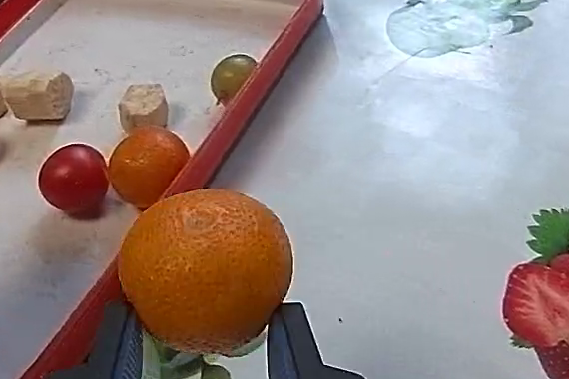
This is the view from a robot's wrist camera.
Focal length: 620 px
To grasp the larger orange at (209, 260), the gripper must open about 3.3 cm.
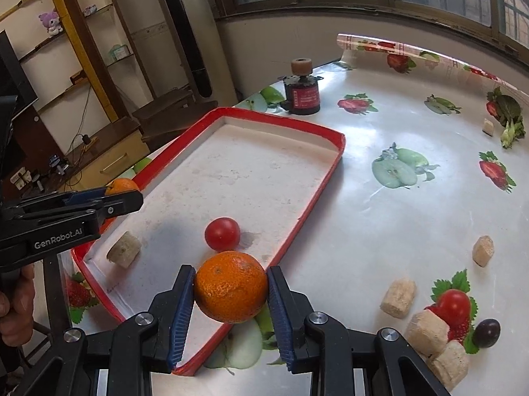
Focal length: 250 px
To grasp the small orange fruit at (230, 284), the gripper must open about 3.3 cm.
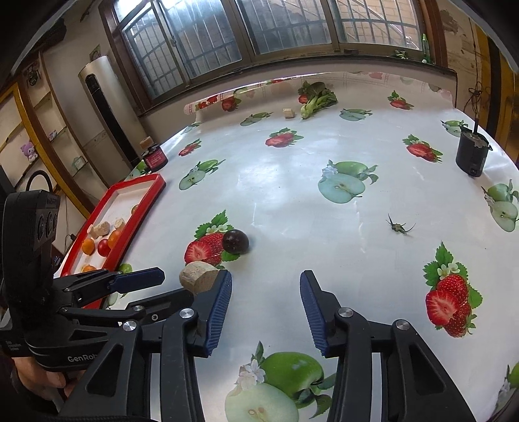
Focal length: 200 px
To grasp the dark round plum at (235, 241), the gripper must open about 2.8 cm.
